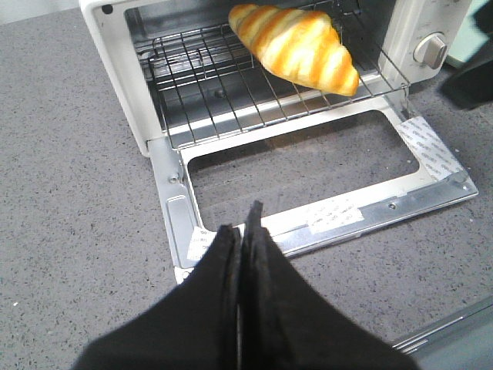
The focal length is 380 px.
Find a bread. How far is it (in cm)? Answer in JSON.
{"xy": [295, 42], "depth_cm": 35.6}
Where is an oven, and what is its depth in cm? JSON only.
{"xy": [340, 167], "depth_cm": 41.6}
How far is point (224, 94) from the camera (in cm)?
43.3
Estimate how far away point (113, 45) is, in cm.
29.4
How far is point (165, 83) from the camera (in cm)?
44.8
